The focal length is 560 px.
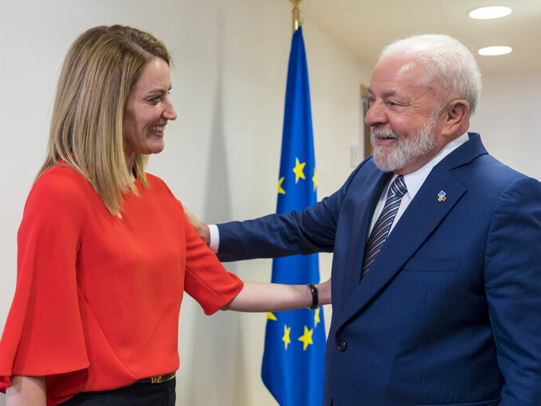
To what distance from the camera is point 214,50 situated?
2.72 m

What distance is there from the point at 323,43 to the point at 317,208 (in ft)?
8.91

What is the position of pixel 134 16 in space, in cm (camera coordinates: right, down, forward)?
(-52, -71, 215)

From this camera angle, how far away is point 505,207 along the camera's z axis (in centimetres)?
129

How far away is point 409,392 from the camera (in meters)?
1.34

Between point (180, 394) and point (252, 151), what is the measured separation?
1.34 m

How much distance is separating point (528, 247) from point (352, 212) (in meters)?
0.53

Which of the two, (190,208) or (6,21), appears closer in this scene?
(6,21)

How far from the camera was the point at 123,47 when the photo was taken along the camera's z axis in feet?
4.34

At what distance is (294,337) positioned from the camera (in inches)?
111

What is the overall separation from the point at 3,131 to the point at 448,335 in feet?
4.26

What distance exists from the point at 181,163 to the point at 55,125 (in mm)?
1216

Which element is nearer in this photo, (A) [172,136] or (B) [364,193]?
(B) [364,193]

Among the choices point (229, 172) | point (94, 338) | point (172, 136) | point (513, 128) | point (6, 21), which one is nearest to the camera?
point (94, 338)

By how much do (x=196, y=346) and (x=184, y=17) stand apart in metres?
1.47

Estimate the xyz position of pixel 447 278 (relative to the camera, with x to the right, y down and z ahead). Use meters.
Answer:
(0.41, 0.18, 1.31)

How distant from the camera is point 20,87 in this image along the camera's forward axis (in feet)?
5.38

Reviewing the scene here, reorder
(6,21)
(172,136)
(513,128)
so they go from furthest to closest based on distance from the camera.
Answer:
(513,128)
(172,136)
(6,21)

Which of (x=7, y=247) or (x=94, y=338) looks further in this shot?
(x=7, y=247)

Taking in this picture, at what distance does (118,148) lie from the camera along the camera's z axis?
129 centimetres

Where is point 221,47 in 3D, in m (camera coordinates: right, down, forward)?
(-0.24, -0.76, 2.78)

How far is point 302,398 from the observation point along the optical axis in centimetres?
286

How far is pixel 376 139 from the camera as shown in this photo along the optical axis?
156 cm
